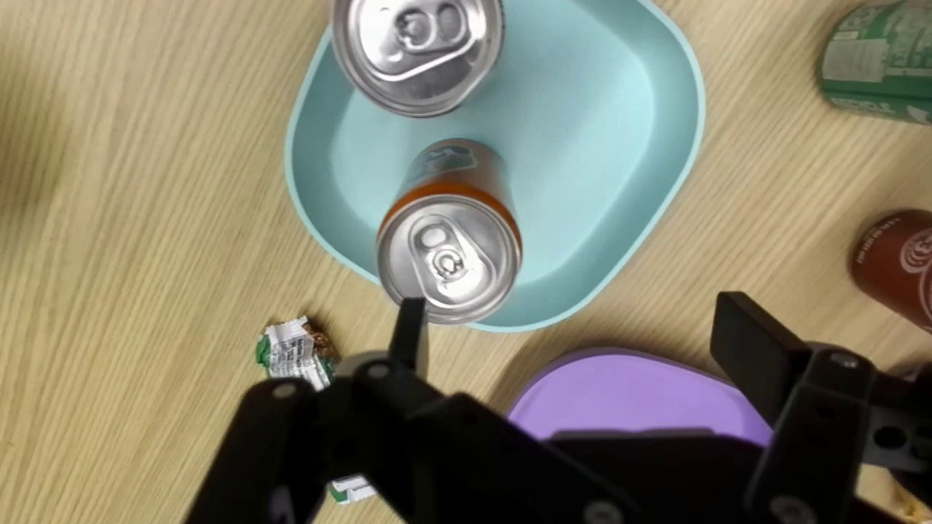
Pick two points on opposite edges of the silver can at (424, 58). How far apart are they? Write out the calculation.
Real size ~ 5.2 cm
Opposite edges: (336, 58), (496, 58)
Size in the image = 496 - 336 = 160 px
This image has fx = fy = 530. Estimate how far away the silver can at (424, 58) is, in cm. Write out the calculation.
Depth = focal length * real size / size in the image = 530 * 5.2 / 160 = 17.2 cm
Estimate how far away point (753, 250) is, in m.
0.32
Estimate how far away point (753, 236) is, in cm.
31.8
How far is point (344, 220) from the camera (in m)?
0.30
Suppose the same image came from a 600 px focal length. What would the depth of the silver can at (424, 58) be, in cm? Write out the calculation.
Depth = focal length * real size / size in the image = 600 * 5.2 / 160 = 19.5 cm
